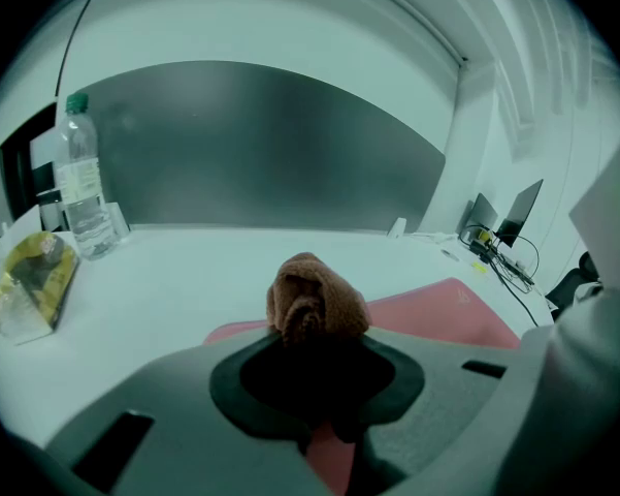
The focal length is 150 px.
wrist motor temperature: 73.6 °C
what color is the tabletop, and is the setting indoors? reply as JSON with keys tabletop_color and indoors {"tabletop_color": "white", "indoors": true}
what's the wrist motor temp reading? 73.6 °C
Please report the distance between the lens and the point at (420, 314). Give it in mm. Approx. 164 millimetres
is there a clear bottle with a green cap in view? yes, on the left
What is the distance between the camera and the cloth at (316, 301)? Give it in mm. Approx. 83 millimetres
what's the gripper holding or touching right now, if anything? a brown fuzzy cloth
